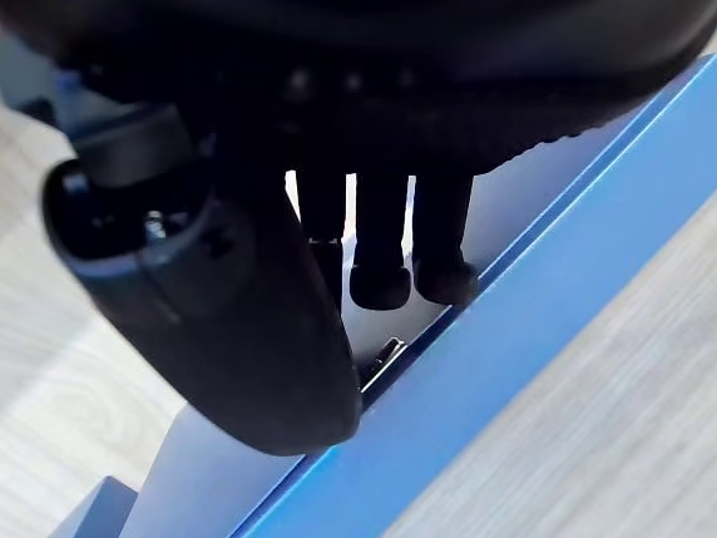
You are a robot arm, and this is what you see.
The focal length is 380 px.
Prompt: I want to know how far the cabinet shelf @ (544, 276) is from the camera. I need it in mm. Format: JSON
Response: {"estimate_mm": 125}

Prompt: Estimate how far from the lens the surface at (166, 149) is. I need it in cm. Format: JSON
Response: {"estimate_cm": 5}

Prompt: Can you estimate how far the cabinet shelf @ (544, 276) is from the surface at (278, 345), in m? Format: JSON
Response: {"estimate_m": 0.10}

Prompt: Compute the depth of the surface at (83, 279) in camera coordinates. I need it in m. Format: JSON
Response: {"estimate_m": 0.05}

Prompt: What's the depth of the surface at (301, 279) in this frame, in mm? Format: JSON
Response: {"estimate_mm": 65}

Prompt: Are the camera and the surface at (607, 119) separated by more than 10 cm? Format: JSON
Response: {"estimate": false}

